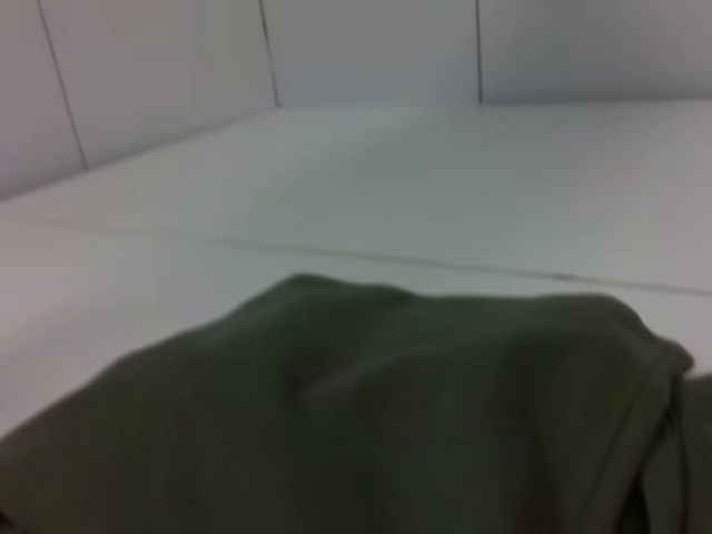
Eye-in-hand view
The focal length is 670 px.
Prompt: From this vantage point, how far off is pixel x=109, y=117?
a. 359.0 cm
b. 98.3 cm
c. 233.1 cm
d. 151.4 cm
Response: b.

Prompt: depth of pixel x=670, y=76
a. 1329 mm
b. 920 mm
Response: b.

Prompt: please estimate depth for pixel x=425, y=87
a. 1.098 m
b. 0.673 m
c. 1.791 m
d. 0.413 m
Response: a.

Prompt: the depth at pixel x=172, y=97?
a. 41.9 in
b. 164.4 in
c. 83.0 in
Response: a.

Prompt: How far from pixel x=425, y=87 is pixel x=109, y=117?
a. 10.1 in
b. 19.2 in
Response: b.

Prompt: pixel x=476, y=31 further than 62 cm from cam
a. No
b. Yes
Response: b.

